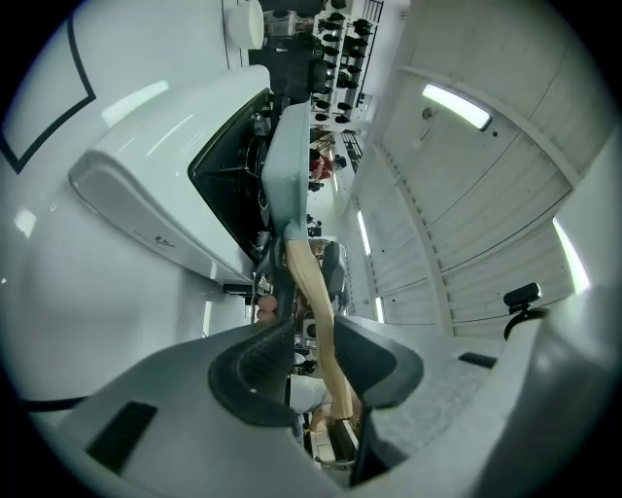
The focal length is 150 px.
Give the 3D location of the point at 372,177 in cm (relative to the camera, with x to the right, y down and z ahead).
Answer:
(158.2, -186.0, 357.8)

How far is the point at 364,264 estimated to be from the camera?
3.921 m

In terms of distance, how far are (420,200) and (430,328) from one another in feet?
6.800

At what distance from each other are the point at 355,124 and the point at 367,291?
4.244 metres

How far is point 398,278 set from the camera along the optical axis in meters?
2.682

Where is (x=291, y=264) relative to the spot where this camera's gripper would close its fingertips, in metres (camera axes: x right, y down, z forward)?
(-0.028, -0.038, 0.021)

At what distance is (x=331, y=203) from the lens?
15.368 feet

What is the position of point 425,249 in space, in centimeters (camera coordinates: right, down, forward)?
(164.0, 4.0, 186.2)

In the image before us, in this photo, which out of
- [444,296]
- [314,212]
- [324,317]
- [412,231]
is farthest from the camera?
[314,212]

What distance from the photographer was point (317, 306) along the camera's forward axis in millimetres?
122

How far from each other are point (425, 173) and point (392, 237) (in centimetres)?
144.9

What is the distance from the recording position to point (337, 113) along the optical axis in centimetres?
220.5

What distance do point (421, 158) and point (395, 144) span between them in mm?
928

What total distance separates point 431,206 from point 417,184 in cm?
51.1

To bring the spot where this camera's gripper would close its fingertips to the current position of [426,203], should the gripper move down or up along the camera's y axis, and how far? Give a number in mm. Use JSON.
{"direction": "up", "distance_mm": 740}

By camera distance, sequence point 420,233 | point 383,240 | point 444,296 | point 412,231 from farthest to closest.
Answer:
point 383,240
point 412,231
point 420,233
point 444,296

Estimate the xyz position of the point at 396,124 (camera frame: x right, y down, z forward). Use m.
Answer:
(1.745, -2.586, 2.338)

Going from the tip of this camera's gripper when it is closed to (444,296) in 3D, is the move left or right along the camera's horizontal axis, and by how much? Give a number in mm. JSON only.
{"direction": "right", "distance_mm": 1777}

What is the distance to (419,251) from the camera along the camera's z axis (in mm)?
2164

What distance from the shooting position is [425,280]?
2001 millimetres

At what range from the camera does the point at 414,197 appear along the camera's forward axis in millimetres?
2211

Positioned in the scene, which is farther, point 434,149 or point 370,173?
point 370,173

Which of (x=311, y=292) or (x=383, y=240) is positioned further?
(x=383, y=240)

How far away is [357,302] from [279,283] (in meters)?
4.825

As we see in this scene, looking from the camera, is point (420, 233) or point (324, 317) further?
point (420, 233)

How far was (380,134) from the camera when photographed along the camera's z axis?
9.379 ft

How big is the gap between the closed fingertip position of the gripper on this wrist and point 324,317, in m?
0.013
